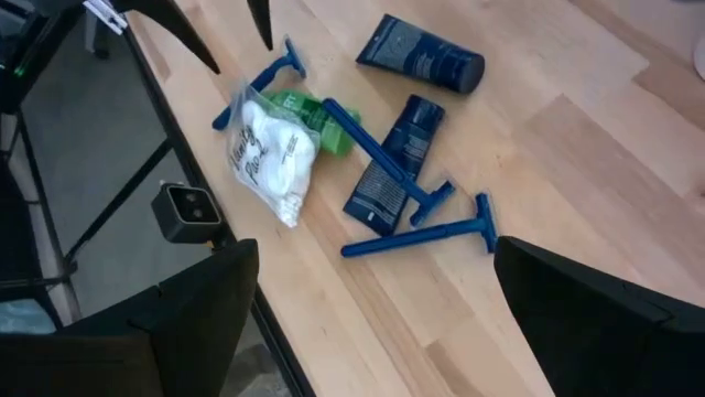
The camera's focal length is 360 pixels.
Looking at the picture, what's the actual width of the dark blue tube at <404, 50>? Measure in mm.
33 millimeters
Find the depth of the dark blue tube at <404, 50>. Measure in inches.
10.5 inches
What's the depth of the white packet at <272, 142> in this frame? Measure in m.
0.278 meters
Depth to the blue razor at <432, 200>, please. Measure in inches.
9.7 inches
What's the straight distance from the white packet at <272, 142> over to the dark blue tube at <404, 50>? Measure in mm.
122 millimeters
